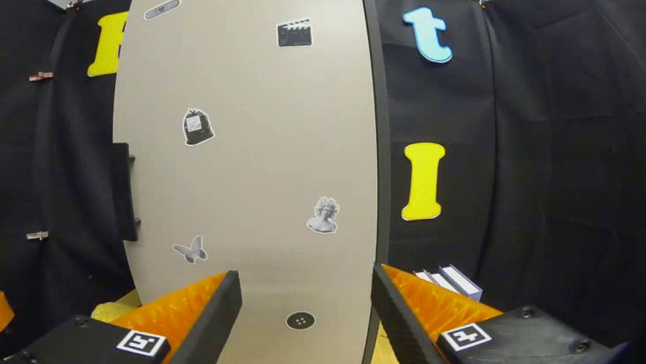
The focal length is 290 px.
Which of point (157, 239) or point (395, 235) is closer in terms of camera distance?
point (157, 239)

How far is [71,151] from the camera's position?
2.392 feet

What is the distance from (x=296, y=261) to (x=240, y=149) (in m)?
0.185

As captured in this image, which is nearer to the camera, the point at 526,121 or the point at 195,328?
the point at 195,328

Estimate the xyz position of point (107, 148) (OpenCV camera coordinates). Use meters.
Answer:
(-0.771, -0.110, 0.801)

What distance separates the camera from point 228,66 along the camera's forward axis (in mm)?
334

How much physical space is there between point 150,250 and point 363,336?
0.364 metres

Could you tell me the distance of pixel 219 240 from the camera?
14.45 inches

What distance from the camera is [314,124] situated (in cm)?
34.3

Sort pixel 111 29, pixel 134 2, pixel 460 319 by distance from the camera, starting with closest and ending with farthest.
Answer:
1. pixel 460 319
2. pixel 134 2
3. pixel 111 29

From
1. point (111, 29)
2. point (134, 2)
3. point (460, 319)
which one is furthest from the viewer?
point (111, 29)

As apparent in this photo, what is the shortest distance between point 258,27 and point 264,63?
63mm

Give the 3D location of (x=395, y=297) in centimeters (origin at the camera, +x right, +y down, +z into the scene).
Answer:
(3.4, 6.1, 11.9)

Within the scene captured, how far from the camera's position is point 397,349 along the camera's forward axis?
9.8 cm

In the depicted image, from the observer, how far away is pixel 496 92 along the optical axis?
0.897 meters

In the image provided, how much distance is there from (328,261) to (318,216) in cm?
7.4

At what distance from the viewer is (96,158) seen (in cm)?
78.2

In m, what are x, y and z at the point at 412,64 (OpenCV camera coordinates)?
(0.335, -0.468, 0.907)

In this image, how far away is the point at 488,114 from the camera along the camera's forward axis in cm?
93.1

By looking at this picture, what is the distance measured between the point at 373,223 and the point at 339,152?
112mm

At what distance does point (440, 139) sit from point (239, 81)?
813 mm

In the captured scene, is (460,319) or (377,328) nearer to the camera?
(460,319)

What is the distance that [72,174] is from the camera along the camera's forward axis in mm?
738
